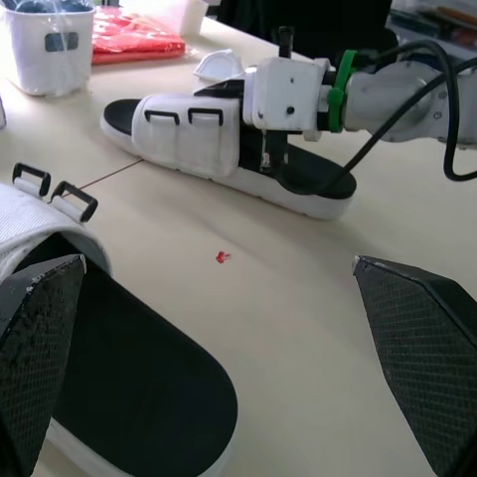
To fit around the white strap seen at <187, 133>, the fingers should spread 66 mm.
